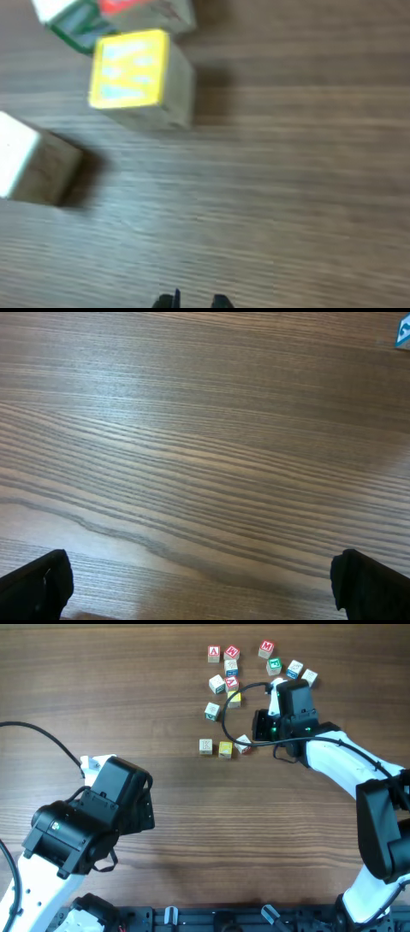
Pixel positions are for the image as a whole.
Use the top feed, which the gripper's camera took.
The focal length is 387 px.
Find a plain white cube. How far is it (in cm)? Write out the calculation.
Position in the image: (20, 157)
Opposite edges: (4, 197), (39, 129)
Size in the image = √((39 − 4)² + (197 − 129)²) = 76 px
Physical size ≈ 3.1 cm
Distance = focal length × physical size / size in the image = 387 × 3.1 / 76 = 15.8 cm
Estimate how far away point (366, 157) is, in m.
0.139
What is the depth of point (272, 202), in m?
0.147
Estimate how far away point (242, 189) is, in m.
0.153
